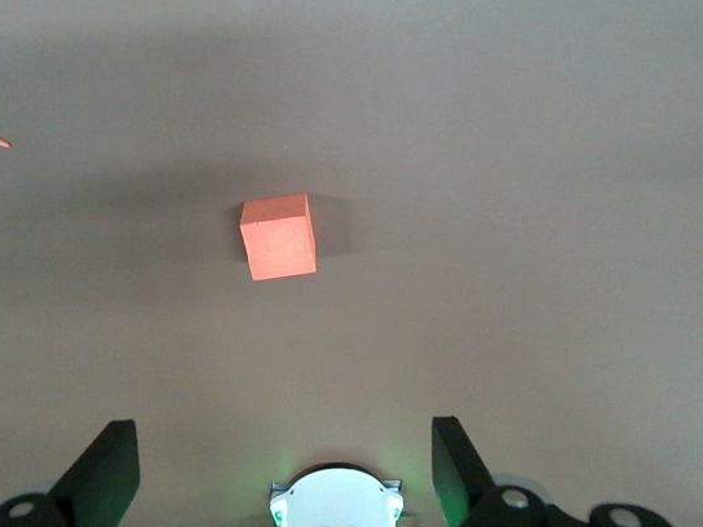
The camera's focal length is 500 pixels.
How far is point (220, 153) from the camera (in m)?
0.49
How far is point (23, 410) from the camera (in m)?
0.65
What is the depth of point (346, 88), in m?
0.46
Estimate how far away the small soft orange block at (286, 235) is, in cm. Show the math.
Physical size ≈ 6.3 cm
Edge pixels: (245, 241), (313, 232)
Size in pixels = √((313 − 245)² + (241 − 232)²) = 69 px
Distance from the camera = focal length × physical size ÷ size in pixels = 500 × 6.3 ÷ 69 = 45.7 cm
